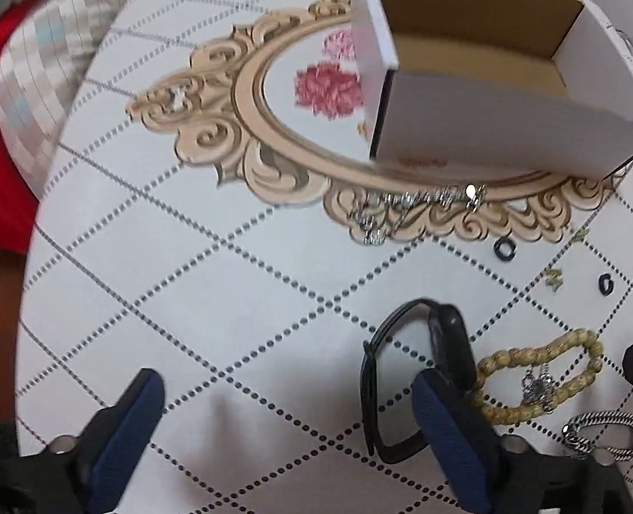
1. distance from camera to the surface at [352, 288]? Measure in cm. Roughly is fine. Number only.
17
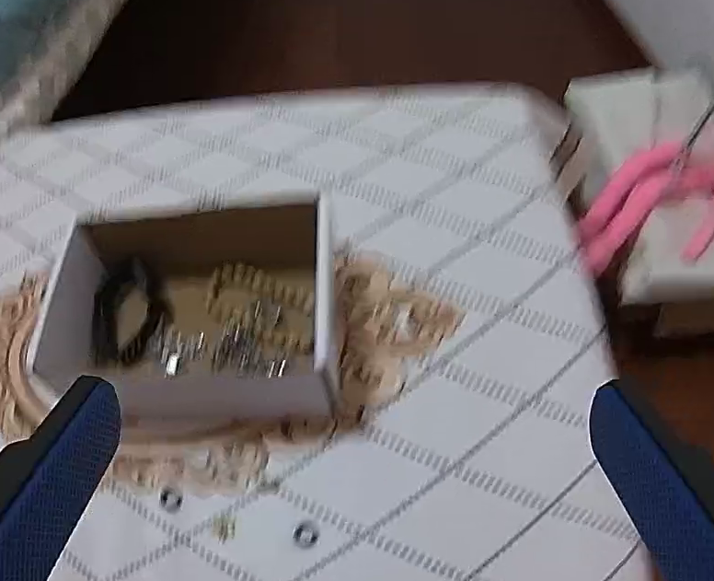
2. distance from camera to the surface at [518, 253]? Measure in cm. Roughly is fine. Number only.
40
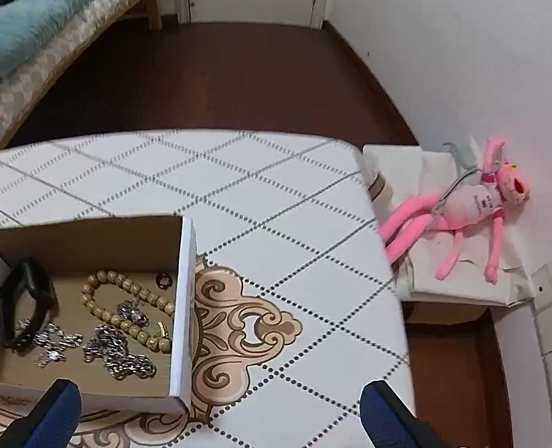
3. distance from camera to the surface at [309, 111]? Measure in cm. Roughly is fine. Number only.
128
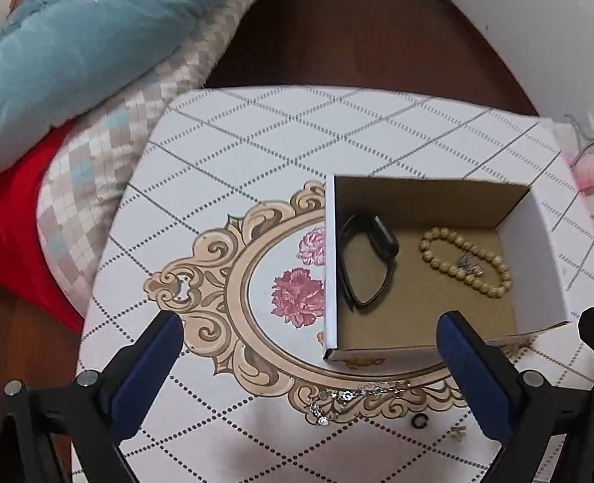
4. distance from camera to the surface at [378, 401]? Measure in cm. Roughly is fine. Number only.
20
